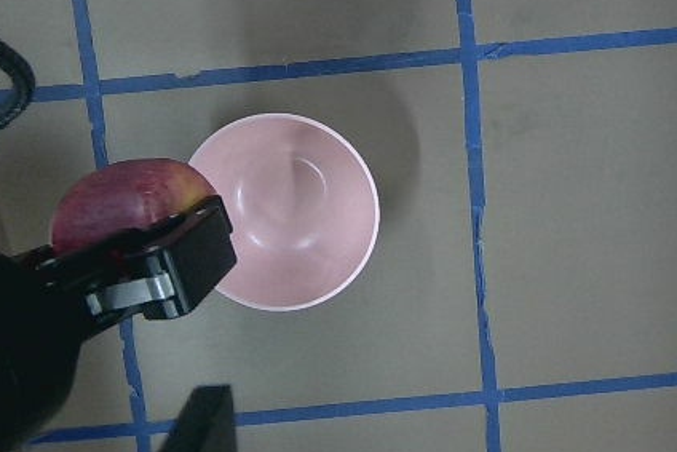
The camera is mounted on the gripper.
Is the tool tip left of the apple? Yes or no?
no
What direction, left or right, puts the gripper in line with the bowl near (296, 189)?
left
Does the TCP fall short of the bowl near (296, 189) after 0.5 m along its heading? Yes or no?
no
